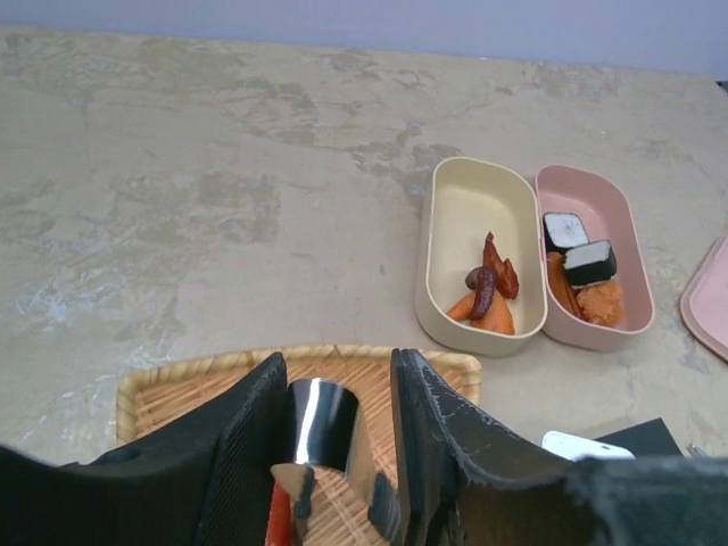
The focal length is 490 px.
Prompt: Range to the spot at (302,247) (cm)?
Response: roughly 42.7 cm

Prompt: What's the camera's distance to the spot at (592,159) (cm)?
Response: roughly 58.0 cm

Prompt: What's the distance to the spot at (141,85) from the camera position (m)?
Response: roughly 0.501 m

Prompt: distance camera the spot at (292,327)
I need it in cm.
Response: roughly 38.3 cm

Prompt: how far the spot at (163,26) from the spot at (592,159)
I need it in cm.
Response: roughly 51.8 cm

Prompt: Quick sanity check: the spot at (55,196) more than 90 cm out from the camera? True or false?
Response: false

